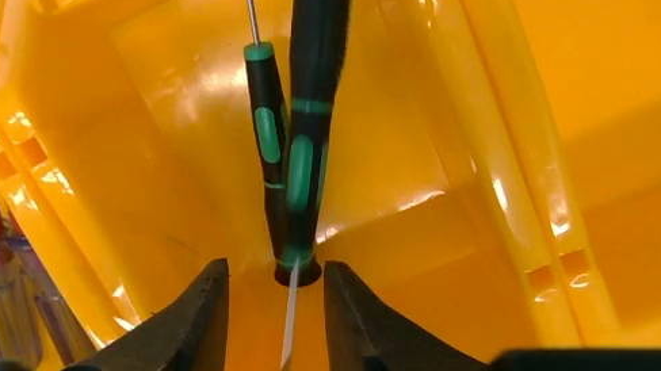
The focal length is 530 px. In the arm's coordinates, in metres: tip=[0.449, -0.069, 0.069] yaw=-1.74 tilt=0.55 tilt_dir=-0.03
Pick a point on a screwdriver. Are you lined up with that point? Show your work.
Screwdriver: at (262, 67)
Spot straight below the gripper: (285, 223)
Offset right in the picture ~ -0.008 m
Offset up in the picture ~ 0.054 m
Picture right, in the arm's axes = (cos(yaw), sin(yaw)) = (cos(-1.74), sin(-1.74)) = (-0.168, -0.986)
Picture up, in the arm's axes = (-sin(yaw), cos(yaw)) = (0.986, -0.168)
Move = offset right * picture right + offset up * picture up = -0.008 * (-0.168, -0.986) + 0.054 * (0.986, -0.168) = (0.055, -0.001) m
Target = tip + move = (0.449, -0.069) + (0.055, -0.001) = (0.504, -0.070) m
Distance to move = sqrt(0.055**2 + (-0.001)**2) = 0.055 m
Lined up (within 0.02 m)? 0.055 >= 0.02, so no
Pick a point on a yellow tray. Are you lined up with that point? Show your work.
Yellow tray: at (104, 114)
Spot straight below the gripper: (285, 223)
Offset right in the picture ~ -0.060 m
Offset up in the picture ~ 0.040 m
Picture right, in the arm's axes = (cos(yaw), sin(yaw)) = (cos(-1.74), sin(-1.74)) = (-0.168, -0.986)
Picture up, in the arm's axes = (-sin(yaw), cos(yaw)) = (0.986, -0.168)
Move = offset right * picture right + offset up * picture up = -0.060 * (-0.168, -0.986) + 0.040 * (0.986, -0.168) = (0.050, 0.052) m
Target = tip + move = (0.449, -0.069) + (0.050, 0.052) = (0.499, -0.017) m
Distance to move = sqrt(0.050**2 + 0.052**2) = 0.072 m
Lined up (within 0.02 m)? 0.072 >= 0.02, so no
